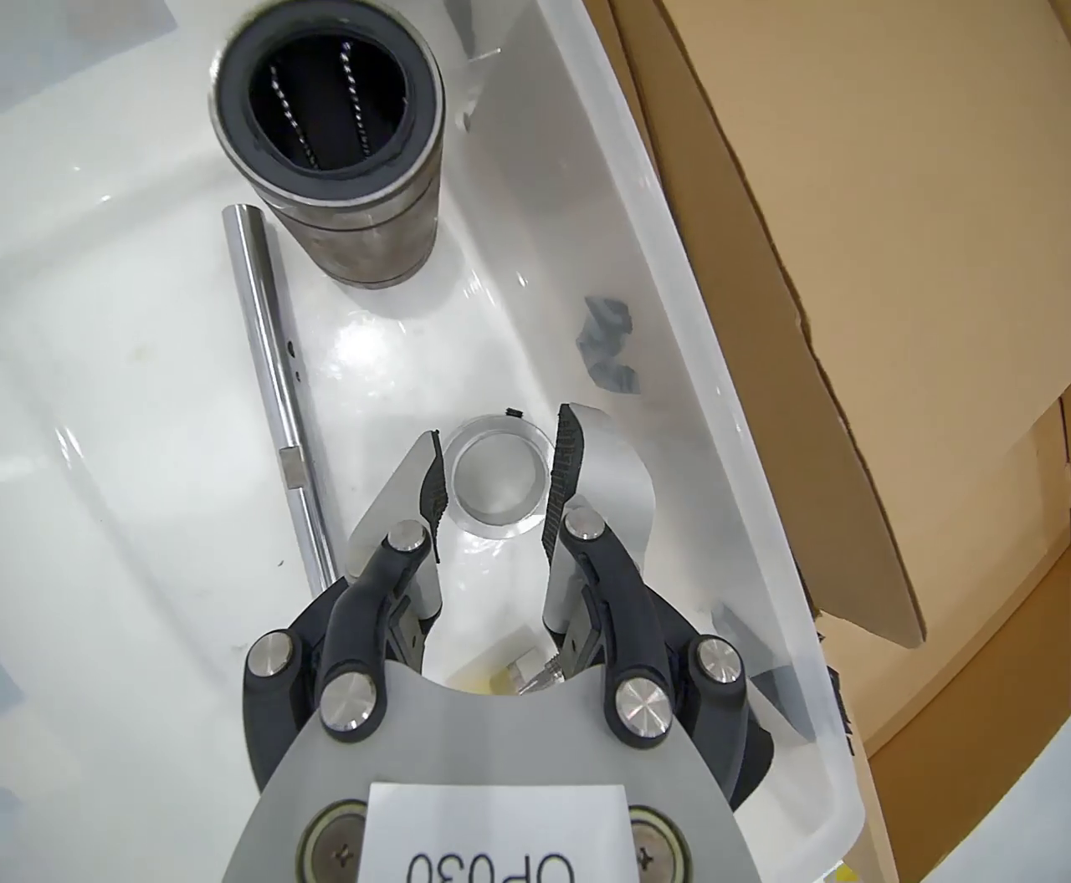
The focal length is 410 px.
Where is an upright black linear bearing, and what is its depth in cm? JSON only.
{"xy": [336, 151], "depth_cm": 11.3}
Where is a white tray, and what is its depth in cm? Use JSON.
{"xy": [670, 335], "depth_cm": 8.4}
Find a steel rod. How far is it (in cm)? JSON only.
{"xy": [272, 369], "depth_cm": 15.0}
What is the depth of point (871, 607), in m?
0.094
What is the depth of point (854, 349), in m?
0.130
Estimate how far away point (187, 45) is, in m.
0.132
